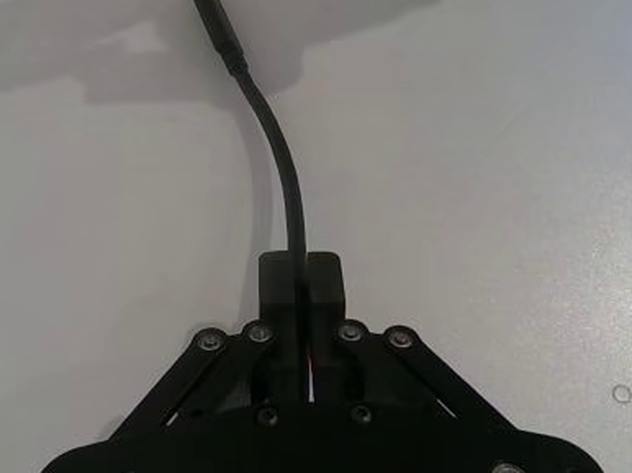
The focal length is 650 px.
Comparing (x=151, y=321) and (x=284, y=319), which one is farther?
(x=151, y=321)

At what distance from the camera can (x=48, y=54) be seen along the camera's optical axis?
0.223 meters

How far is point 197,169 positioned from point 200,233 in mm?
22

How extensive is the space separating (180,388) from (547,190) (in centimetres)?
12.5

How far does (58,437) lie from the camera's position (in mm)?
172

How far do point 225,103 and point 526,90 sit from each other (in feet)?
0.321

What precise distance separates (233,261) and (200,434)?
8.8 cm

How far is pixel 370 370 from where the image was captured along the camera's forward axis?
14.0cm

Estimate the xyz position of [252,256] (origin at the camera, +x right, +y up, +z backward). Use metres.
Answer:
(-0.019, -0.006, -0.192)

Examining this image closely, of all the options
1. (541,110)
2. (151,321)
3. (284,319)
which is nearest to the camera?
(284,319)

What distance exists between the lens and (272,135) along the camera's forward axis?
20.6cm

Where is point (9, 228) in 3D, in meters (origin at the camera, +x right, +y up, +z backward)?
(-0.097, 0.003, -0.197)

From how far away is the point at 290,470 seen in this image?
0.333 feet

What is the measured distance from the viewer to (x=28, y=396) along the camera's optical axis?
177 mm

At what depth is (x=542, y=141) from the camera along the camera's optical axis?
8.03 inches

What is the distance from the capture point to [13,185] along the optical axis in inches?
8.00

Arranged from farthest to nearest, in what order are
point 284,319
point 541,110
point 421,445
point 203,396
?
point 541,110 > point 284,319 > point 203,396 > point 421,445

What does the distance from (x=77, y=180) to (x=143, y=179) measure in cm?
2.2

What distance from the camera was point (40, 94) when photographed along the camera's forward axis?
21.7cm

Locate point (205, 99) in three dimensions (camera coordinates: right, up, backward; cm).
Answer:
(-3.7, 4.6, -21.4)

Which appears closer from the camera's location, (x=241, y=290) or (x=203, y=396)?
(x=203, y=396)

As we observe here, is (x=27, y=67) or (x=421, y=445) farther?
(x=27, y=67)

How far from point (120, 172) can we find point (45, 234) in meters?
0.030
